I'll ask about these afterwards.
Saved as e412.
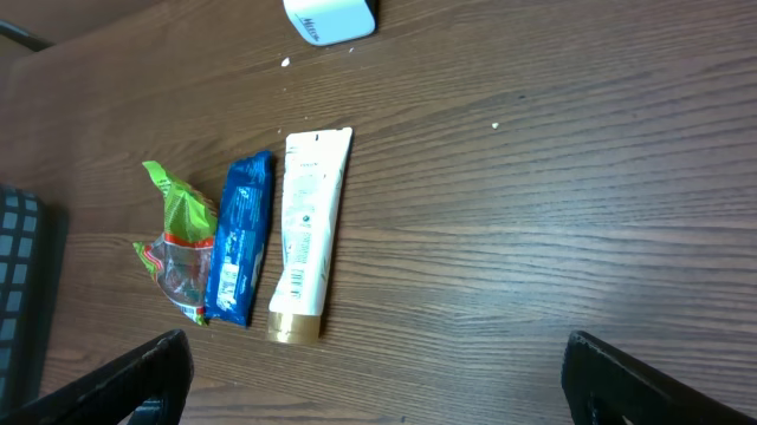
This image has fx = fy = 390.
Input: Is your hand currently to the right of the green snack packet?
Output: Yep.
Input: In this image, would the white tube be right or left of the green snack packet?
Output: Right.
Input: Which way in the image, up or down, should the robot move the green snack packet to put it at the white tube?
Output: Up.
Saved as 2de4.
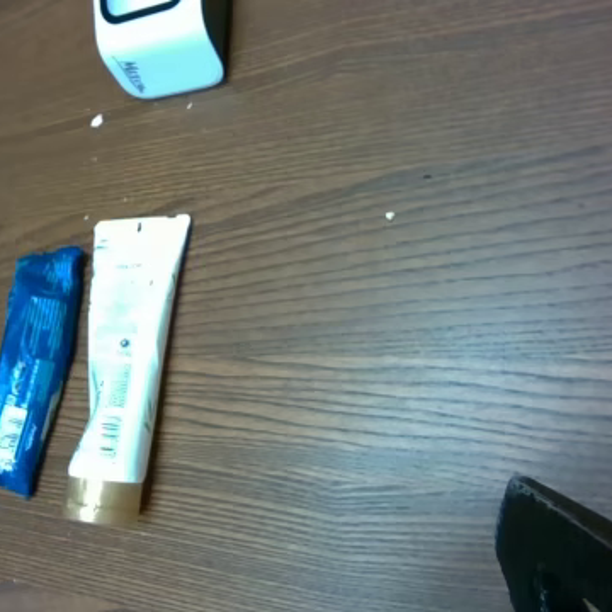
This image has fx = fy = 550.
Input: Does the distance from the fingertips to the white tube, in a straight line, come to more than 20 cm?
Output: Yep.
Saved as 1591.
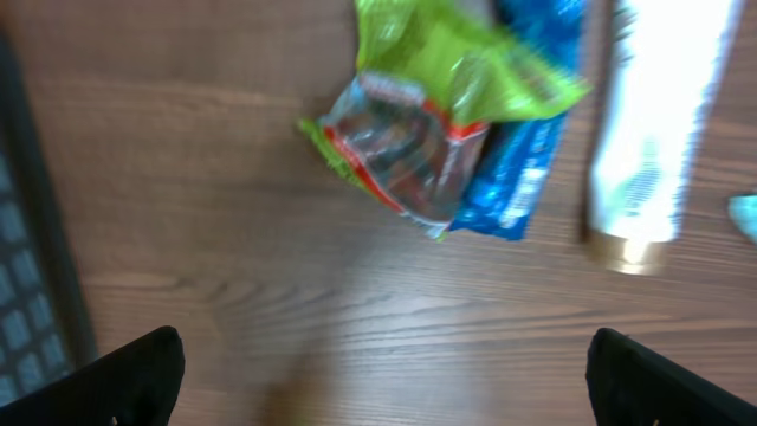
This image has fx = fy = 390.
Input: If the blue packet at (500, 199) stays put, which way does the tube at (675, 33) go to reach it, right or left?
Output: Left.
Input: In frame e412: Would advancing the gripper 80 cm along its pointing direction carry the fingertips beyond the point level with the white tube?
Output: Yep.
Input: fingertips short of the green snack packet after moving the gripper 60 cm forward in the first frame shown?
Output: Nope.
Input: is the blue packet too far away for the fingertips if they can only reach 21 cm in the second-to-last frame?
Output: Yep.
